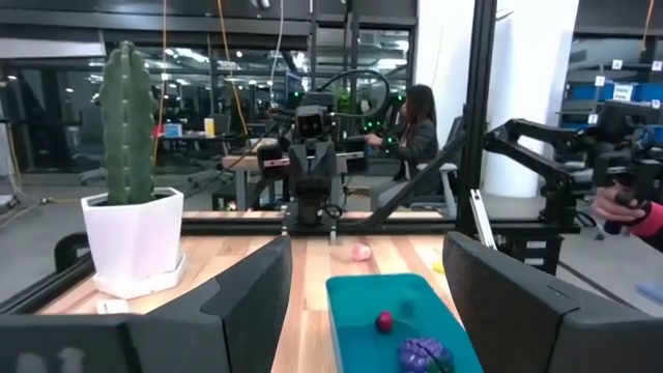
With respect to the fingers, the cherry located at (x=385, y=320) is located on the right.
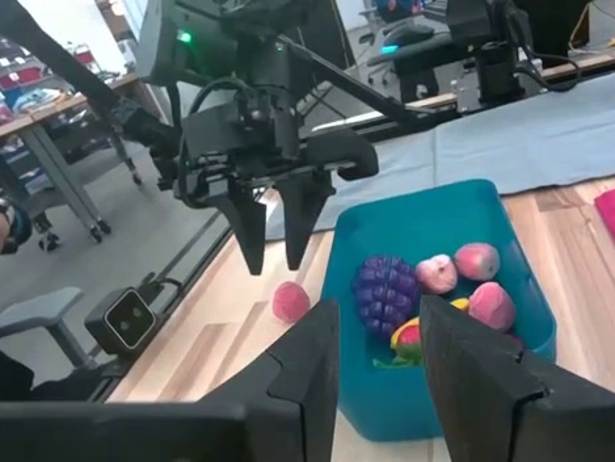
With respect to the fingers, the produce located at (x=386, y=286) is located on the right.
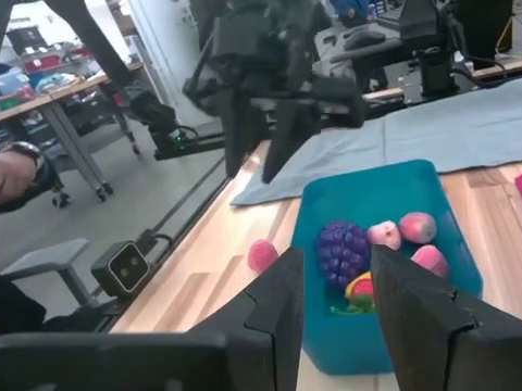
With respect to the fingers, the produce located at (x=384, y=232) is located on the right.
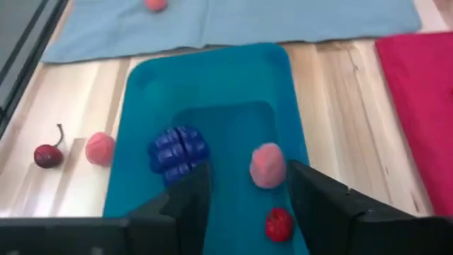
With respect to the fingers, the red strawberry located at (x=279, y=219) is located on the right.
